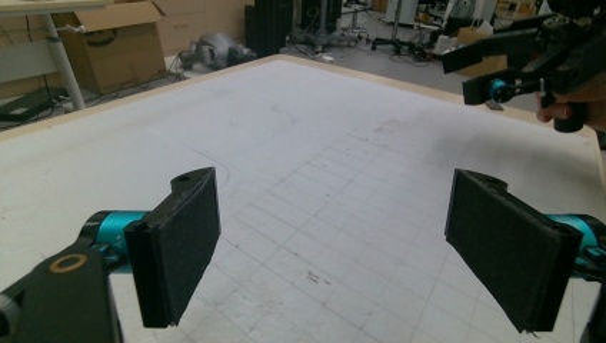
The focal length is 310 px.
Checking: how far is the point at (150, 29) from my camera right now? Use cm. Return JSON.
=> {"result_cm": 217.0}
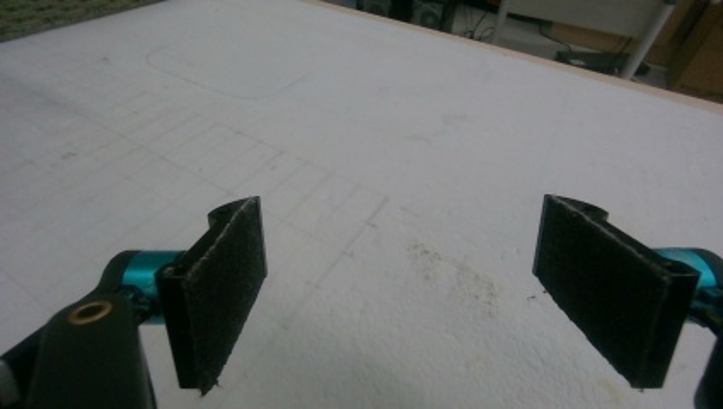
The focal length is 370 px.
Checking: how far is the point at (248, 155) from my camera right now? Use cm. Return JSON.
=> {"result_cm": 23.9}
